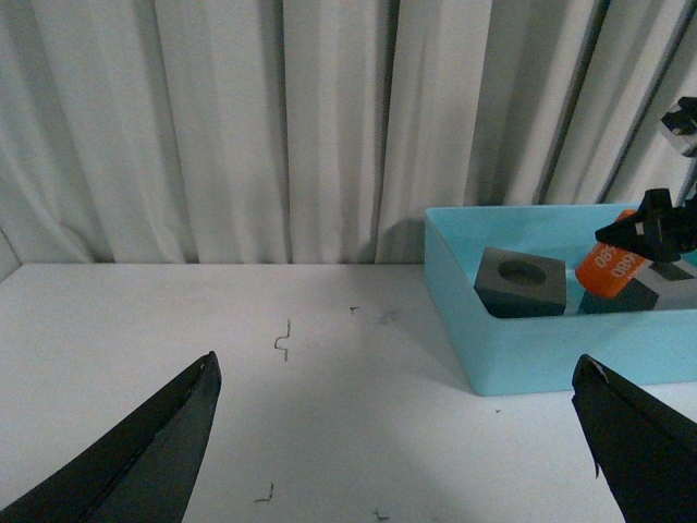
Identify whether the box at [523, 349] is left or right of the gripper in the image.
right
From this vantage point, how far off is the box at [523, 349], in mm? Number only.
387
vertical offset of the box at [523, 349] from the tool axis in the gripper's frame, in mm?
187 down
